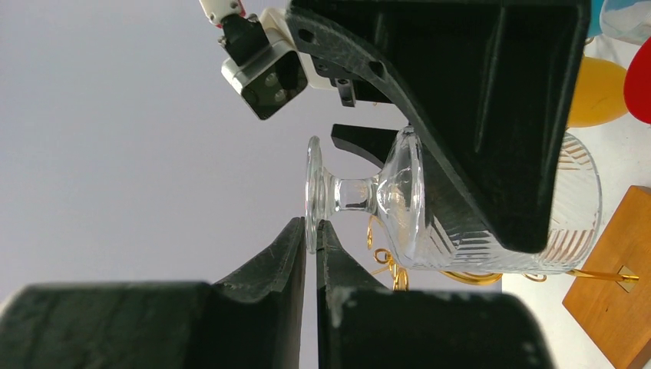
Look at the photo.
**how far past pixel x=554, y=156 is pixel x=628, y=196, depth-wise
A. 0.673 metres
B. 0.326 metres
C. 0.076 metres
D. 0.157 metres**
B

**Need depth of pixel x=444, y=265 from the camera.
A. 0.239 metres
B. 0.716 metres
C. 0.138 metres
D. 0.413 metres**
C

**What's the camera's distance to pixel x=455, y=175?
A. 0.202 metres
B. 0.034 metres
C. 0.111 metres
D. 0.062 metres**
C

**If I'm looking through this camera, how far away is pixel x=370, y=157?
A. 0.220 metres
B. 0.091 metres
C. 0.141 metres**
A

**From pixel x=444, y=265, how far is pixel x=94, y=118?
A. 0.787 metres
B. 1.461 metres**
A

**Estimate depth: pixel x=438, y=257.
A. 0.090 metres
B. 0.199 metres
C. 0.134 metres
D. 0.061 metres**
C

